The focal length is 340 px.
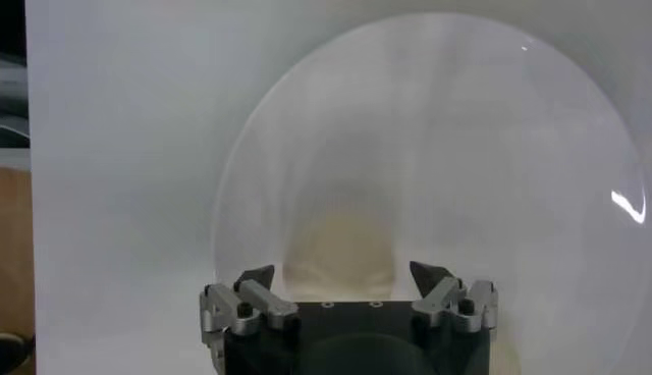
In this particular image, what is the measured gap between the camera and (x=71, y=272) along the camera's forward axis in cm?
24.1

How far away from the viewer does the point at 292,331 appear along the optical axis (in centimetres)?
14.6

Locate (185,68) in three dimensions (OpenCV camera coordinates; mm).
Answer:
(-103, -90, 240)

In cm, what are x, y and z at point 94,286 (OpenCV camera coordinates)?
(-17.1, 6.8, 24.2)

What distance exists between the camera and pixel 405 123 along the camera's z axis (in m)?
0.24

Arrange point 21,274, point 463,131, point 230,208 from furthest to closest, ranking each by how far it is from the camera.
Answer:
1. point 21,274
2. point 463,131
3. point 230,208

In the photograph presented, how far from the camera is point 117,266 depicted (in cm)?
24.3

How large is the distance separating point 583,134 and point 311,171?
0.661ft

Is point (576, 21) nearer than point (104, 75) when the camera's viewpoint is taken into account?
No

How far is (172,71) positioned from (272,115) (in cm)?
8.5

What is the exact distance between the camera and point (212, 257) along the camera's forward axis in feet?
0.73

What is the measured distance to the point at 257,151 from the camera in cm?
22.4

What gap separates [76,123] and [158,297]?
138mm

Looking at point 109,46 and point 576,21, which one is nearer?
point 109,46

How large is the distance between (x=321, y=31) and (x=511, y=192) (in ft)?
0.62

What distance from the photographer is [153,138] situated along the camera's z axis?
0.790 feet

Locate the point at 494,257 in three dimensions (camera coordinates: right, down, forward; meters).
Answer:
(0.128, 0.049, 0.258)

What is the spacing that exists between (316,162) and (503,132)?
0.467 feet

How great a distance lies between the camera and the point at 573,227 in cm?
25.9

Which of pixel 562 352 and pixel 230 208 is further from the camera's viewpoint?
pixel 562 352

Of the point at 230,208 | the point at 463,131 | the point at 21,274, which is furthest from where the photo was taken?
the point at 21,274

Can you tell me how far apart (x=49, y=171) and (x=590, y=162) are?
395 millimetres

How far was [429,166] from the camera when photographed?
25.0 centimetres
